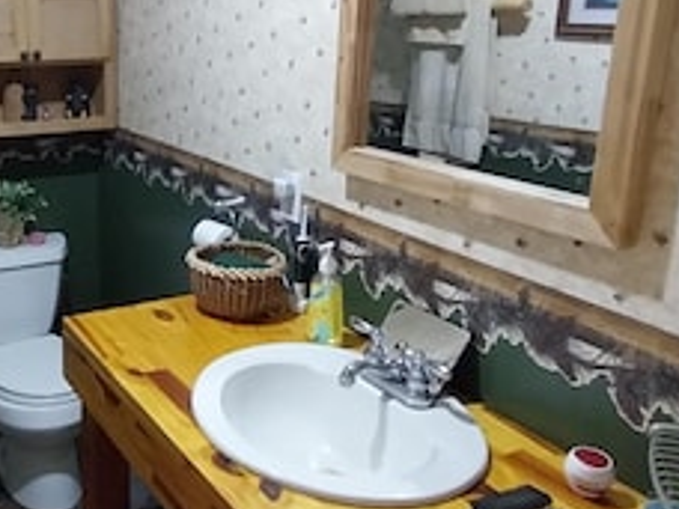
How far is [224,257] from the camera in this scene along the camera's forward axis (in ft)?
5.67

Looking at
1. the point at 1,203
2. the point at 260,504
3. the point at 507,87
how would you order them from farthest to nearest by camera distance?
the point at 1,203
the point at 507,87
the point at 260,504

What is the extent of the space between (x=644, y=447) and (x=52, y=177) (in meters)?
1.91

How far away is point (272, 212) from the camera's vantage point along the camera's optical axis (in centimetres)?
178

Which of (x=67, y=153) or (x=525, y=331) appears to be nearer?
(x=525, y=331)

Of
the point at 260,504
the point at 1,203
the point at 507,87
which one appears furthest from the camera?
the point at 1,203

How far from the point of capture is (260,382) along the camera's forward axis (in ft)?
4.67

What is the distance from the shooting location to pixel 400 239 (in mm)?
1494

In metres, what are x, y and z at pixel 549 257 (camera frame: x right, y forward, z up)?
(0.28, 1.26, 0.00)

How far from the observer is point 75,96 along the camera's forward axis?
2.35 m

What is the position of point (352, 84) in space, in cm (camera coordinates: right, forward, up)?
(1, 149, 31)

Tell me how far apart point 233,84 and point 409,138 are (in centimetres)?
56

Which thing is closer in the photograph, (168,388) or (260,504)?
(260,504)

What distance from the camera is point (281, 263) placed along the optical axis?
1.67 meters

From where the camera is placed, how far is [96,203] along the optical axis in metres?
2.59

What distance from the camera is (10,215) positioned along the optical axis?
2.32 m

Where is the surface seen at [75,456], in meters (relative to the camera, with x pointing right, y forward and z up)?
(-0.77, 2.23, -0.61)

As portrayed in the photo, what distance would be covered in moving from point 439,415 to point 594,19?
2.02 ft

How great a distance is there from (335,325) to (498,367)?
31 centimetres

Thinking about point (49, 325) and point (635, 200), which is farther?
point (49, 325)

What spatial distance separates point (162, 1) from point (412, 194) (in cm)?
102

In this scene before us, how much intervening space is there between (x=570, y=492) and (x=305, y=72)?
2.93 feet

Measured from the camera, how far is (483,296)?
137cm
